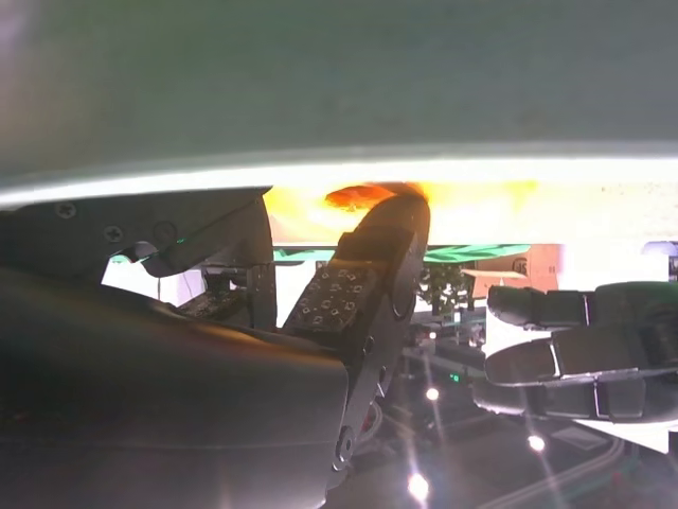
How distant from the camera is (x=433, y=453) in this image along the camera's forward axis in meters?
3.976

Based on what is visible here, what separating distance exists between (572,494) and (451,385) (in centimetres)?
248.2

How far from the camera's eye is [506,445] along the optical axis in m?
3.909

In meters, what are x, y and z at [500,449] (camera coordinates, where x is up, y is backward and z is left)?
(-1.861, -3.882, -1.490)

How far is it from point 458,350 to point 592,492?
8.829 feet

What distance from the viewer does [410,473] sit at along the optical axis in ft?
12.121

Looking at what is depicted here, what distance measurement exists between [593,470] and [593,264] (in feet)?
7.763

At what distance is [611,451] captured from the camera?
354.7 cm

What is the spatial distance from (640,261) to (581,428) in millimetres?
2986

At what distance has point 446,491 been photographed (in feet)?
10.983

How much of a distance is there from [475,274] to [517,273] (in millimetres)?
214

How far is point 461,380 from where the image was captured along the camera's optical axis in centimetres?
550.6

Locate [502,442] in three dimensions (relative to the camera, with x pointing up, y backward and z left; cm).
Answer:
(-185.0, -398.9, -155.2)

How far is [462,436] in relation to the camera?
166.30 inches

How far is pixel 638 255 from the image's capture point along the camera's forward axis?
5.878 ft

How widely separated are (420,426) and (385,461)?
765 millimetres

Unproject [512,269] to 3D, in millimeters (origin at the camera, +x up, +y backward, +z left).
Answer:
(-82, -2056, -843)

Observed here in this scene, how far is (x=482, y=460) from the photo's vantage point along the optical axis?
3721mm
